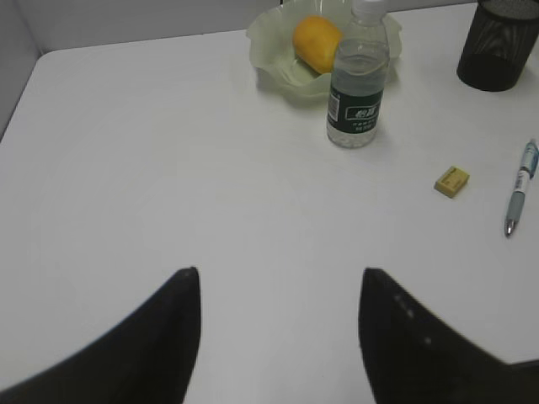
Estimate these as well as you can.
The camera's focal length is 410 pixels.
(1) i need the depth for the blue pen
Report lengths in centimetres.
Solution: 45.3
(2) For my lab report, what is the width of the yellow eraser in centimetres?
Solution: 2.2
